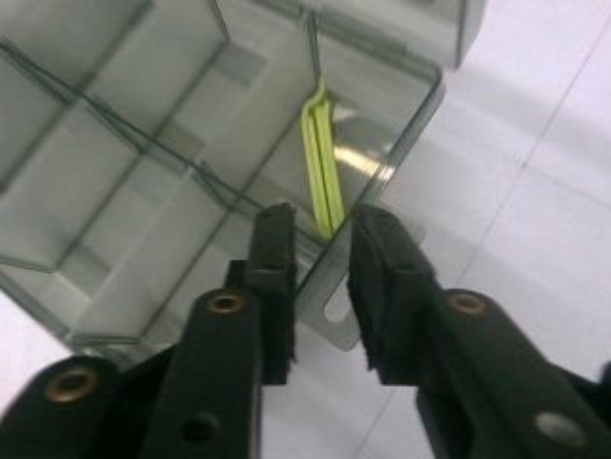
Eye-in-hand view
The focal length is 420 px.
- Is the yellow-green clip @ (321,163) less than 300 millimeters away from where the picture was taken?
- yes
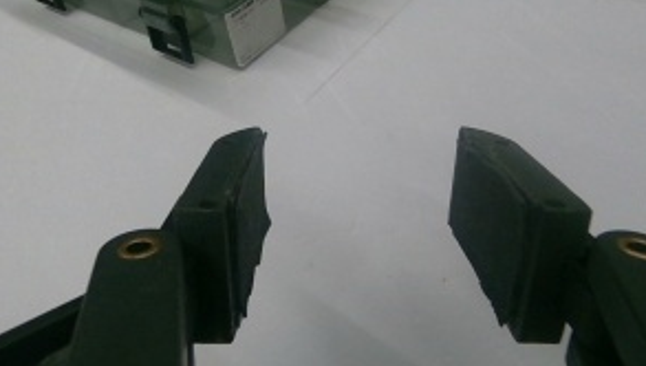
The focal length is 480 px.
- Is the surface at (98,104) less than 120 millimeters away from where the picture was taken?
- no
